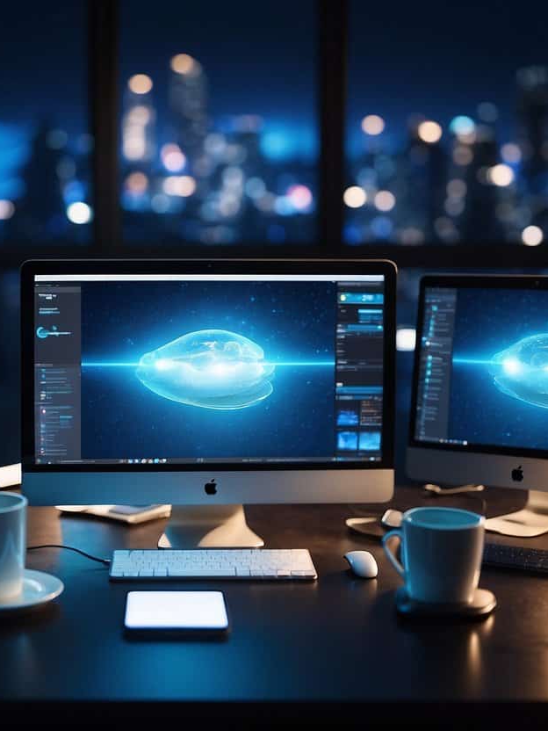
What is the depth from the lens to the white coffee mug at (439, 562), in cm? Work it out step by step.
Opposite edges: (382, 548), (483, 548)
Physical size across the line of sight ≈ 14.4 cm
Size in the image = 483 - 382 = 101 px
Focal length ≈ 910 px
Depth = focal length × physical size / size in the image = 910 × 14.4 / 101 = 129.7 cm
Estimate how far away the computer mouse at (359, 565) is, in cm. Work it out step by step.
Opposite edges: (348, 564), (377, 564)
Physical size across the line of sight ≈ 4.8 cm
Size in the image = 377 - 348 = 29 px
Depth = focal length × physical size / size in the image = 910 × 4.8 / 29 = 150.6 cm
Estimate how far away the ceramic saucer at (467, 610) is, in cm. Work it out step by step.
Opposite edges: (394, 603), (496, 603)
Physical size across the line of sight ≈ 14.6 cm
Size in the image = 496 - 394 = 102 px
Depth = focal length × physical size / size in the image = 910 × 14.6 / 102 = 130.3 cm
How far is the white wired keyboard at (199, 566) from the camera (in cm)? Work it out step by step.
Opposite edges: (109, 565), (314, 565)
Physical size across the line of sight ≈ 33.7 cm
Size in the image = 314 - 109 = 205 px
Depth = focal length × physical size / size in the image = 910 × 33.7 / 205 = 149.6 cm
